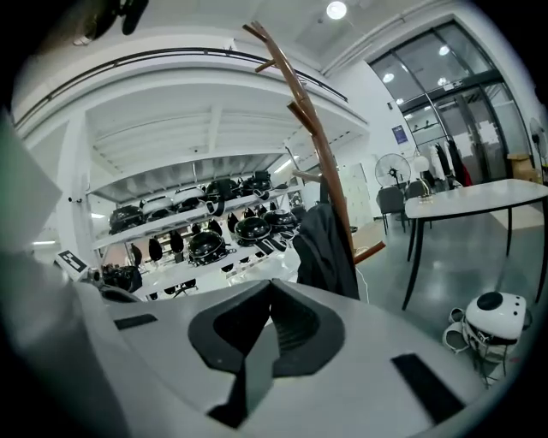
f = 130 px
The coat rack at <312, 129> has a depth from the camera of 245 millimetres.
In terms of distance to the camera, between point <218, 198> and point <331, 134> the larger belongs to point <331, 134>.
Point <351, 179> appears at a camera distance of 3517 millimetres.
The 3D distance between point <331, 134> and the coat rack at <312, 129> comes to 4141 millimetres.
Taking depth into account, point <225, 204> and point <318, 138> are 857 millimetres apart.
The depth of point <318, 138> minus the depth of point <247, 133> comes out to -2134 millimetres.
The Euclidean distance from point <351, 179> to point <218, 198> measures 3880 millimetres.
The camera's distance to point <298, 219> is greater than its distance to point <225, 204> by 392 millimetres.
